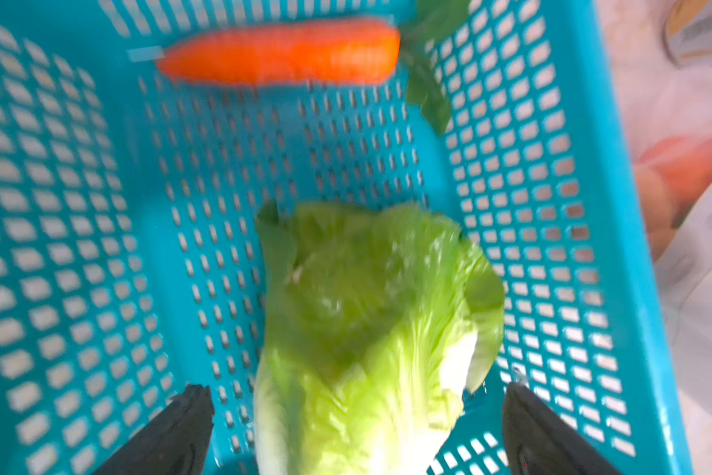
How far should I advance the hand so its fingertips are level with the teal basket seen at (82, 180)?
Roughly 8.5 cm.
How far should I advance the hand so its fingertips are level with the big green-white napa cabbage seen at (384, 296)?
Roughly 5.2 cm.
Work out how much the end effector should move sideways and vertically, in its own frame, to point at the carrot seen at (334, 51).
Move 0.9 cm to the left and 8.7 cm up.
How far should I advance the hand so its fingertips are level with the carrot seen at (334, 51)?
Roughly 15.2 cm.
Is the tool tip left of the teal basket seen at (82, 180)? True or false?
false
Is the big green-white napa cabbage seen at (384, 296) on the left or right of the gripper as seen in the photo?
Confirmed: right.
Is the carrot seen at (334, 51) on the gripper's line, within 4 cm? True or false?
false
